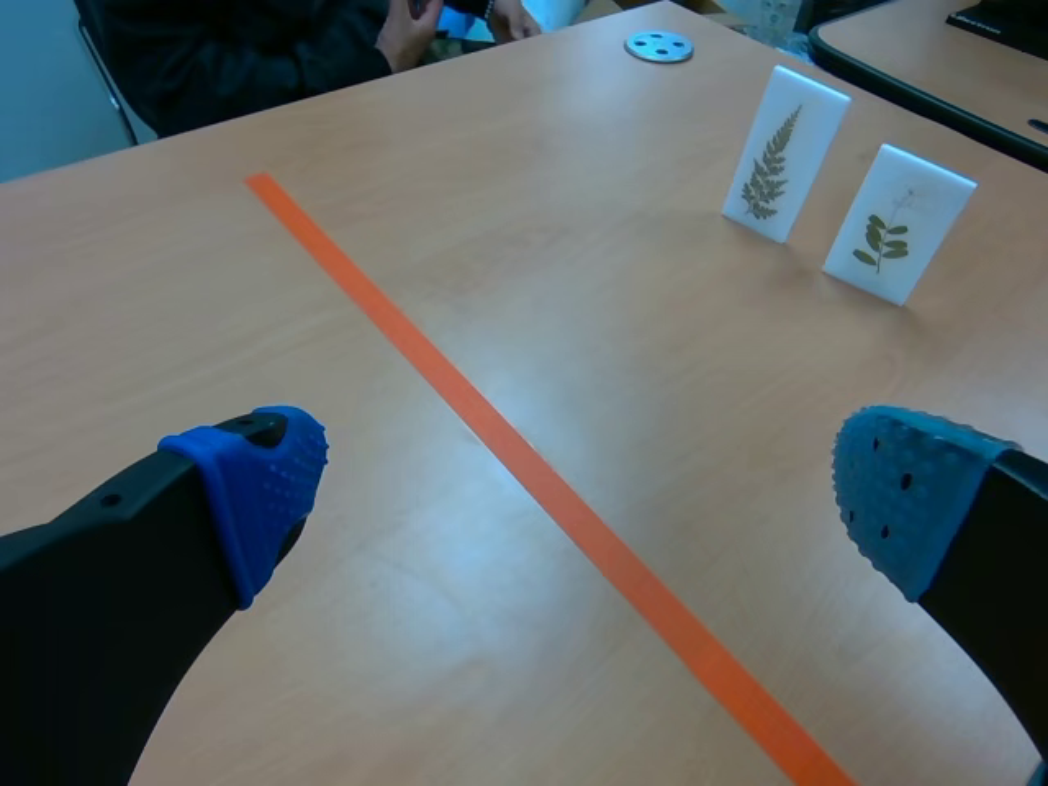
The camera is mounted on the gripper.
> If you counted objects on each side of the photo's vertical midline, which side's count, left or right, would include the white fern-leaf card located at <785, 154>? Answer in JSON.
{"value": "right"}
> Where would you grab the white fern-leaf card located at <785, 154>, its left or right side, to pull it in toward the middle of the image? Answer in JSON.
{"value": "left"}
